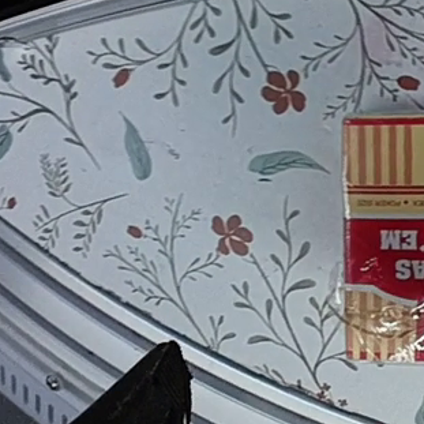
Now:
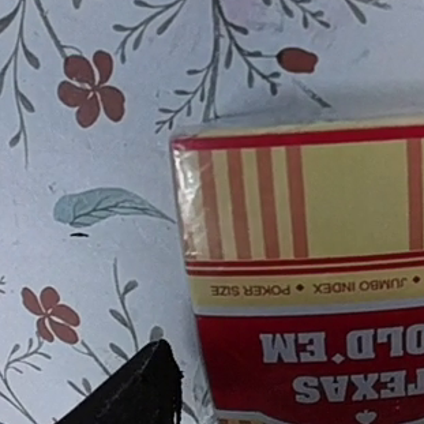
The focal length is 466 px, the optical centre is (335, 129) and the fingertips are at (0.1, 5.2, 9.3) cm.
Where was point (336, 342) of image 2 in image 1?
[422, 237]
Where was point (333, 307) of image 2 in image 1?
[422, 215]
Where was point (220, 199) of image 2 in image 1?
[367, 152]
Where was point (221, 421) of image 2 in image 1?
[348, 294]
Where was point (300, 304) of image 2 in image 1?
[405, 212]
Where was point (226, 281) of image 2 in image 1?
[366, 197]
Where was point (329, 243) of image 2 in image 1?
[423, 177]
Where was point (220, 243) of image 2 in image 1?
[365, 175]
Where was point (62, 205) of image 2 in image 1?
[255, 160]
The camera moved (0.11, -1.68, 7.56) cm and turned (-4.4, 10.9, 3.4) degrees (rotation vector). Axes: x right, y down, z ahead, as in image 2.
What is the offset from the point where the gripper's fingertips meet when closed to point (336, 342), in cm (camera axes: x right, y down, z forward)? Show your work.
In image 1: (422, 237)
Lens distortion: too large to triangulate
Depth ≈ 8.1 cm
Right of the camera ≈ 0.0 cm
Down from the camera ≈ 4.0 cm
Offset = (right, down, depth) − fingertips = (0.0, 4.0, 8.1) − (0.1, 5.2, 9.3) = (-0.1, -1.2, -1.2) cm
Between the fingers? maybe
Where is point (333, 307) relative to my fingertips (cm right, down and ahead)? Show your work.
In image 1: (422, 215)
Lens distortion: significant, but it mostly cancels in the depth
With the camera's turn undone = (422, 215) rotated by (4.4, -10.9, -3.4) degrees = (336, 175)
Parallax in y = 175 − 307 = -132 px
Pixels from centre = 175 − 129 = 46 px
Depth = (focal length × move down − pixels from centre × move ahead) ÷ parallax = (466 × (-1.68) − 46 × 7.56) ÷ (-132) = (-782.88 − 347.76) ÷ (-132) = -1130.64 ÷ (-132) = 8.6 cm
Right of the camera = (x − centre x) × depth ÷ focal length = (333 − 335) × 8.6 ÷ 466 = 0.0 cm
Down from the camera = (y − centre y) × depth ÷ focal length = (307 − 129) × 8.6 ÷ 466 = 3.3 cm
Offset = (right, down, depth) − fingertips = (0.0, 3.3, 8.6) − (0.1, 5.2, 9.3) = (-0.1, -1.9, -0.7) cm
Between the fingers? no
